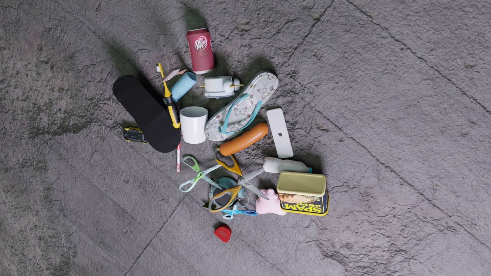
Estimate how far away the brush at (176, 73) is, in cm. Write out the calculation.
Edge pixels: (161, 81), (187, 68)
Physical size parallel to the image plane: about 7.8 cm
Apparent size = sqrt((187 - 161)^2 + (81 - 68)^2) = 29 px
Focal length: about 350 px
Distance = focal length * physical size / apparent size = 350 * 7.8 / 29 = 94.1 cm
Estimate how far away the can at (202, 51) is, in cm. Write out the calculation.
Edge pixels: (197, 29), (204, 73)
Physical size parallel to the image plane: about 12.2 cm
Apparent size = sqrt((204 - 197)^2 + (73 - 29)^2) = 45 px
Distance = focal length * physical size / apparent size = 350 * 12.2 / 45 = 94.9 cm
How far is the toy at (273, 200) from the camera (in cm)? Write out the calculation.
Edge pixels: (256, 211), (286, 212)
Physical size parallel to the image plane: about 9.0 cm
Apparent size = sqrt((286 - 256)^2 + (212 - 211)^2) = 30 px
Distance = focal length * physical size / apparent size = 350 * 9.0 / 30 = 105.0 cm
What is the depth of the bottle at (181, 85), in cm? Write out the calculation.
Edge pixels: (194, 74), (172, 98)
Physical size parallel to the image plane: about 9.7 cm
Apparent size = sqrt((194 - 172)^2 + (98 - 74)^2) = 33 px
Distance = focal length * physical size / apparent size = 350 * 9.7 / 33 = 102.9 cm
